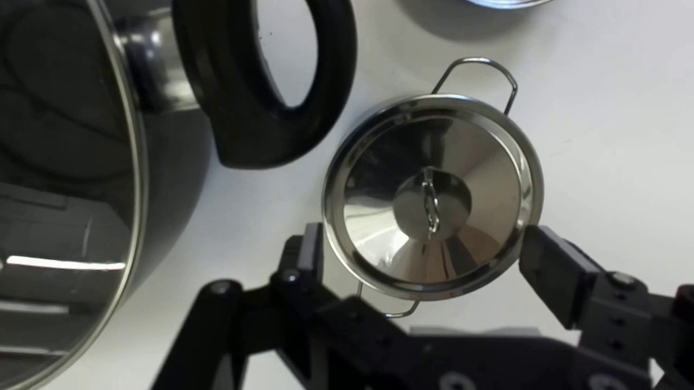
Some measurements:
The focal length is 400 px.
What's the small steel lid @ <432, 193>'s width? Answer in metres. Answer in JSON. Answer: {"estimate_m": 0.099}
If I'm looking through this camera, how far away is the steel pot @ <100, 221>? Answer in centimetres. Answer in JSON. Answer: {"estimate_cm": 26.3}
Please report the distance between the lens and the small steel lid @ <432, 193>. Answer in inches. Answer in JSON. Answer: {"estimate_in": 7.0}
